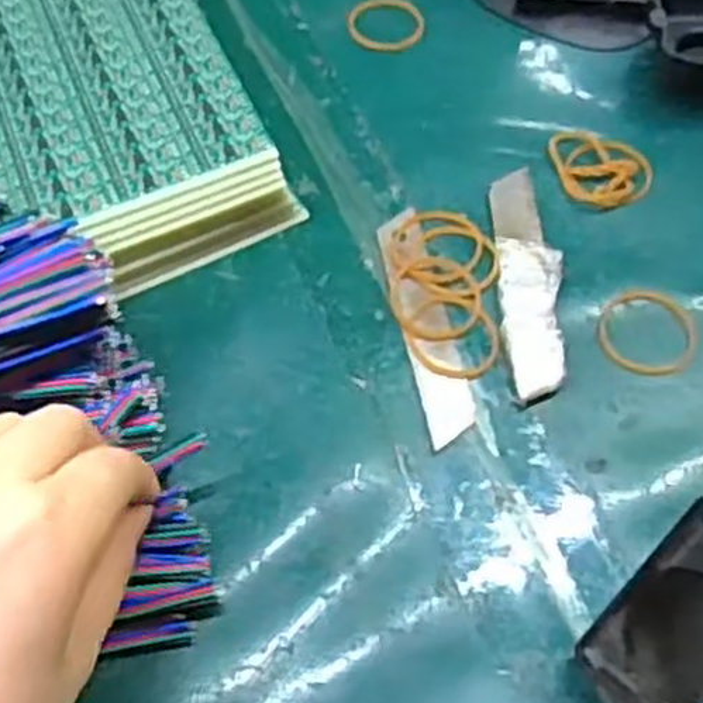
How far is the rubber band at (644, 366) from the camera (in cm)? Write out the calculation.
Opposite edges: (596, 333), (697, 333)
Real size ≈ 3.5 cm
Size in pixels = 697 − 596 = 101 px
Focal length ≈ 970 px
Depth = focal length × real size ÷ size in pixels = 970 × 3.5 ÷ 101 = 33.6 cm
